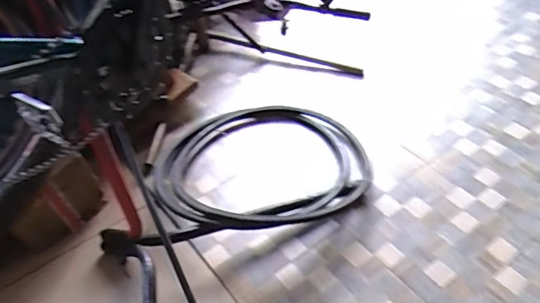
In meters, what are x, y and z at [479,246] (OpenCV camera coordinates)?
(0.607, 0.277, 1.381)

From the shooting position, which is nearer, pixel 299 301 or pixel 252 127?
pixel 299 301

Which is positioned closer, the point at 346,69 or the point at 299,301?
the point at 299,301

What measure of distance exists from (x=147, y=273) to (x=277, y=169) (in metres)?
0.618

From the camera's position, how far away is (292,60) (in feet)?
6.804

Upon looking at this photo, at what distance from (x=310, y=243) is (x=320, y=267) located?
8.6 cm

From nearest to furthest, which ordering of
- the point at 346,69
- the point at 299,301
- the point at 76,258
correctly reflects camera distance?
the point at 299,301
the point at 76,258
the point at 346,69

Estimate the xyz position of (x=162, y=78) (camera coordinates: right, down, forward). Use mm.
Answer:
(-420, -287, 1859)

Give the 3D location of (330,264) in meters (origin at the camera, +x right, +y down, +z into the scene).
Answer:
(0.175, 0.325, 1.374)

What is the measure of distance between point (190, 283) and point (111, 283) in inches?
9.88

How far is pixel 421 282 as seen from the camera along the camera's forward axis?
132.6cm

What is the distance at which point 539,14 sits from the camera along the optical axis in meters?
2.107

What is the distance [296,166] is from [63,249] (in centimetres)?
81.9

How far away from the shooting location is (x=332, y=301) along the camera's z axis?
1.295m

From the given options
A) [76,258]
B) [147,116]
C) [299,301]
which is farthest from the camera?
[147,116]

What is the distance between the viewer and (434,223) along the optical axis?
1.450 meters

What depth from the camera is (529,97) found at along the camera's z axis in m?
1.782

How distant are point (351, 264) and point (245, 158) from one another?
57.6 cm

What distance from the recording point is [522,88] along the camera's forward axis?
181.5 centimetres

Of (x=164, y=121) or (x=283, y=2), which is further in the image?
(x=164, y=121)

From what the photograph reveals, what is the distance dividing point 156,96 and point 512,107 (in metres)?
1.289

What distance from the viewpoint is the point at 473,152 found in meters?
1.604

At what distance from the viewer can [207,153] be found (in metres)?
1.734
